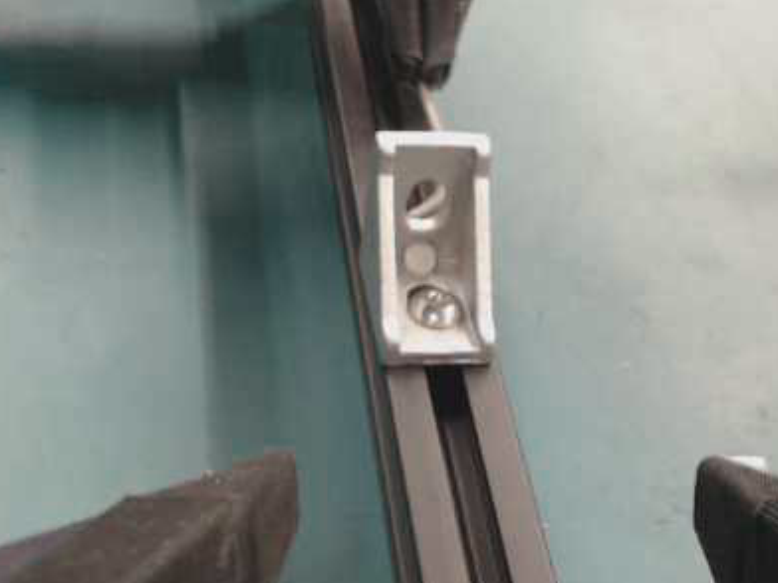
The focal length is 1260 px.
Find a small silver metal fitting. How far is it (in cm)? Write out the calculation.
Pixel: (427, 254)
Edge pixels: (425, 130), (430, 362)
Size in the image = √((430 - 425)² + (362 - 130)²) = 232 px
Real size ≈ 3.8 cm
Distance from the camera = focal length × real size / size in the image = 1260 × 3.8 / 232 = 20.6 cm
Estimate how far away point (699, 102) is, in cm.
35.9
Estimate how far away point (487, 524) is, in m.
0.188
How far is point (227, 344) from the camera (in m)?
0.256
